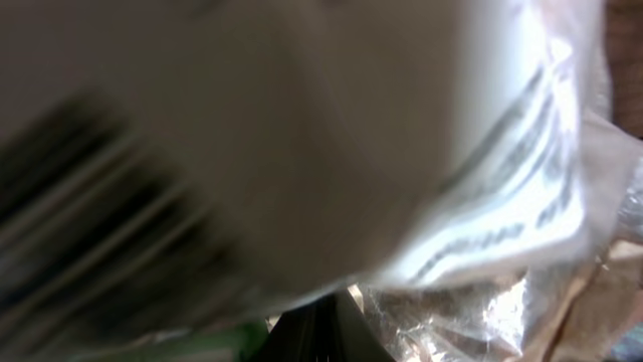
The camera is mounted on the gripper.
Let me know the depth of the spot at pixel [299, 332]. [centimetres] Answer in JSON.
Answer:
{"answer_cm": 6.5}
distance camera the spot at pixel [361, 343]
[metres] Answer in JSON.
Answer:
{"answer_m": 0.060}
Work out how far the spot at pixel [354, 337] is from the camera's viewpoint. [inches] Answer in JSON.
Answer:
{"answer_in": 2.4}
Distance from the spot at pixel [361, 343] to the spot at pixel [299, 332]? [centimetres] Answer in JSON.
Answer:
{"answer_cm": 1.3}
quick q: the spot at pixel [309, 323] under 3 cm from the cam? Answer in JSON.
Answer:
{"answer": false}
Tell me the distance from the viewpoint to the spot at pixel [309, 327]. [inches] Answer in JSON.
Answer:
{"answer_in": 2.7}
